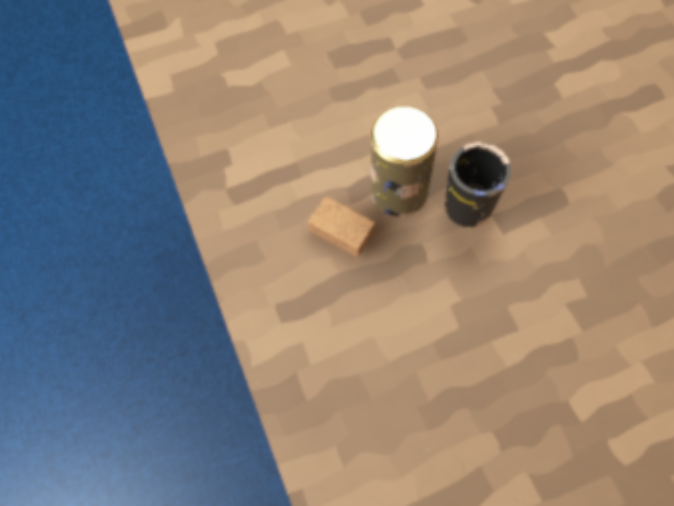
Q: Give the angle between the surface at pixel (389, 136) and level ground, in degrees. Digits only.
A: 0
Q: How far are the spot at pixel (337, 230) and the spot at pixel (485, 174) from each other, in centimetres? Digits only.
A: 17.4
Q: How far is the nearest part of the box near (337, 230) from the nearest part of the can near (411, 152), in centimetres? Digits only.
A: 2.3
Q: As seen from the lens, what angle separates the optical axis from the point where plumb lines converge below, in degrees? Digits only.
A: 23
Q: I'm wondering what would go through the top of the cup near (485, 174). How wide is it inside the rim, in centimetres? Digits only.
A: 5.3
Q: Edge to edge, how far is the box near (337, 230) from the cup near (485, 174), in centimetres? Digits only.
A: 8.3
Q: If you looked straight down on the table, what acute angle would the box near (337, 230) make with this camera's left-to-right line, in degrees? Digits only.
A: 32
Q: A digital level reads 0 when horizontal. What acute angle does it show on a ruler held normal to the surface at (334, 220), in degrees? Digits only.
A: 89
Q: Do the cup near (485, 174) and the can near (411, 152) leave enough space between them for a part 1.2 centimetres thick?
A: yes
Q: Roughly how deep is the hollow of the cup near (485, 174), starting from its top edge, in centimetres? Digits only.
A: 7.5
